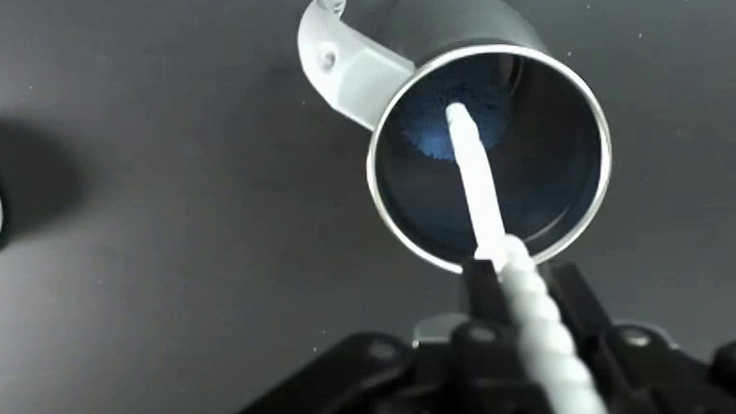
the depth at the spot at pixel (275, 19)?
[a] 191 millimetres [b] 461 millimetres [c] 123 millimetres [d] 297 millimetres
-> b
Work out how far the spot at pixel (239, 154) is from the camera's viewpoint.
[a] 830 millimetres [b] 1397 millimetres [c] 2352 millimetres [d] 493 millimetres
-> d
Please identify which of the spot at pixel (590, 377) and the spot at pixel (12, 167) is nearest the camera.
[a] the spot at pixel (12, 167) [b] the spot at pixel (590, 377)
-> b
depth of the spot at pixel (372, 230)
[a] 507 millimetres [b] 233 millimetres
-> a
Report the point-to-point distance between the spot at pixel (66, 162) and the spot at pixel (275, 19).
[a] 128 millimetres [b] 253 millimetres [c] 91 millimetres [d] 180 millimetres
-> d
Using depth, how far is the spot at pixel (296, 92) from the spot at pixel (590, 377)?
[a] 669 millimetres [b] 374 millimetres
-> b
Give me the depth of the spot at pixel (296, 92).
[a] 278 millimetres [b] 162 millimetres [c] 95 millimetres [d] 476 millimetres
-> d
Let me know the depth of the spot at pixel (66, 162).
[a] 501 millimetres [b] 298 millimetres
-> a
